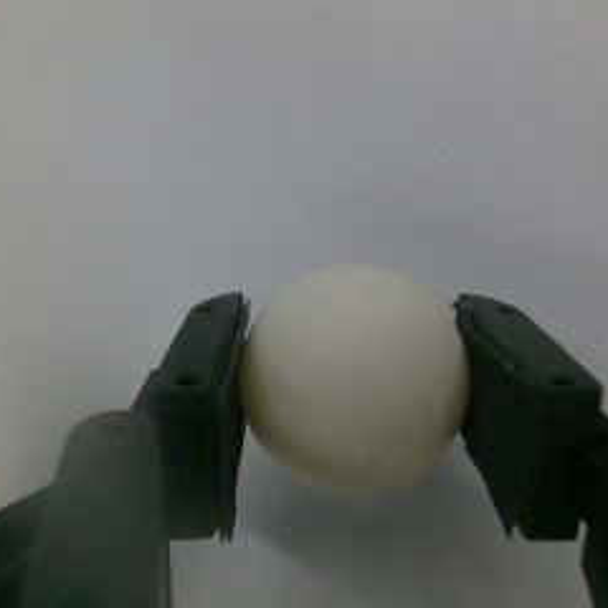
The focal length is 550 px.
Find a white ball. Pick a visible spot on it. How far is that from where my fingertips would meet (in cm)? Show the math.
Where the fingertips would meet: pixel (344, 335), depth ~ 11.2 cm
White ball: pixel (355, 371), depth ~ 7.7 cm
Ahead = object depth - fingertip depth = 7.7 - 11.2 = -3.5 cm
Right of the fingertips ~ -0.1 cm
Down from the fingertips ~ 0.3 cm
Distance = sqrt(ahead**2 + right**2 + down**2) = sqrt((-3.5)**2 + (-0.1)**2 + 0.3**2) = 3.5 cm
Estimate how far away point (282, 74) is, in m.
0.20
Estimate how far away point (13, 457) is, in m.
0.13
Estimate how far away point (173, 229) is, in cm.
16.5
